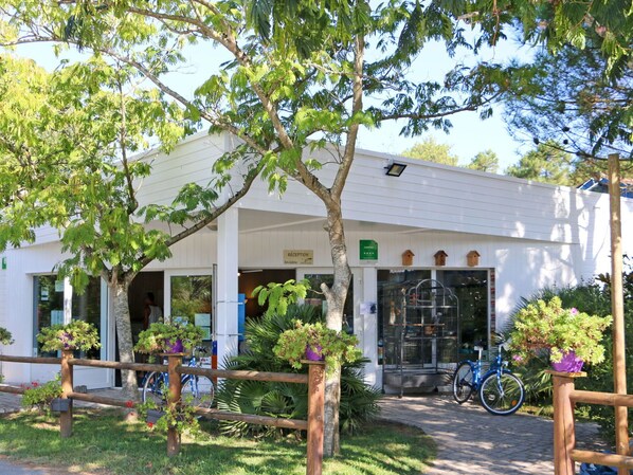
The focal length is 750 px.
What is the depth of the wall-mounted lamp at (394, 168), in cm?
1106.2
